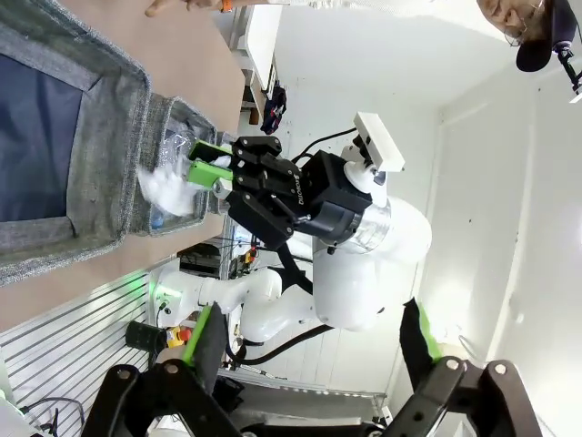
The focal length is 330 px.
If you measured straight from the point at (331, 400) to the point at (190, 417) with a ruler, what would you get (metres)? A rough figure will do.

about 4.25 metres

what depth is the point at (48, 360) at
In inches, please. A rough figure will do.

about 19 inches

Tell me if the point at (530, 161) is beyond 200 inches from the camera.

no

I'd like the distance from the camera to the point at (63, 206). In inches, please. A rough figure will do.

about 13 inches

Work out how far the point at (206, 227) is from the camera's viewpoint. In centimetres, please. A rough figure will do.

about 102 centimetres

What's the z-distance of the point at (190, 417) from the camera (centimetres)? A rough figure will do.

about 8 centimetres

